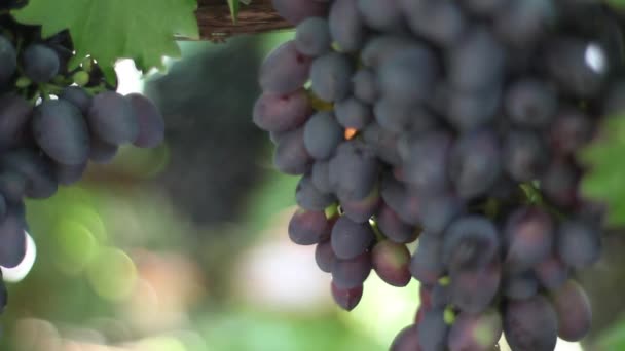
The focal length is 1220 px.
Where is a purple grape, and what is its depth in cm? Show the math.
Pixel: (61, 131)
Opposite edges: (43, 102), (81, 163)
Apparent span = sqrt((81 - 43)^2 + (163 - 102)^2) = 72 px
Physical span ≈ 2.7 cm
Distance = focal length * physical span / apparent span = 1220 * 2.7 / 72 = 45.8 cm
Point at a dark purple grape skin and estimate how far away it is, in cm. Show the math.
Pixel: (475, 163)
Opposite edges: (466, 198), (484, 129)
Apparent span = sqrt((484 - 466)^2 + (198 - 129)^2) = 71 px
Physical span ≈ 2.2 cm
Distance = focal length * physical span / apparent span = 1220 * 2.2 / 71 = 37.8 cm
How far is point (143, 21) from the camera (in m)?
0.494
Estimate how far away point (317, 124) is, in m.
0.419
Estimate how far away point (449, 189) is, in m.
0.383
